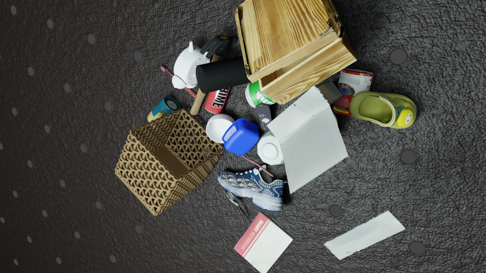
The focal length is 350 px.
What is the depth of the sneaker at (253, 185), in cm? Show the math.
Edge pixels: (217, 178), (283, 189)
Real span across the view ≈ 22.7 cm
Span in the image = sqrt((283 - 217)^2 + (189 - 178)^2) = 67 px
Depth = focal length * real span / span in the image = 350 * 22.7 / 67 = 118.6 cm
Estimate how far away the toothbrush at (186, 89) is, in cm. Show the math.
Edge pixels: (161, 66), (196, 96)
Real span across the view ≈ 16.8 cm
Span in the image = sqrt((196 - 161)^2 + (96 - 66)^2) = 46 px
Depth = focal length * real span / span in the image = 350 * 16.8 / 46 = 127.8 cm
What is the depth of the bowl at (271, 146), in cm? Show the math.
Edge pixels: (270, 131), (270, 165)
Real span across the view ≈ 11.1 cm
Span in the image = 165 - 131 = 34 px
Depth = focal length * real span / span in the image = 350 * 11.1 / 34 = 114.3 cm
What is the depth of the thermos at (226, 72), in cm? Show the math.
Edge pixels: (197, 80), (245, 68)
Real span across the view ≈ 15.2 cm
Span in the image = sqrt((245 - 197)^2 + (80 - 68)^2) = 49 px
Depth = focal length * real span / span in the image = 350 * 15.2 / 49 = 108.6 cm
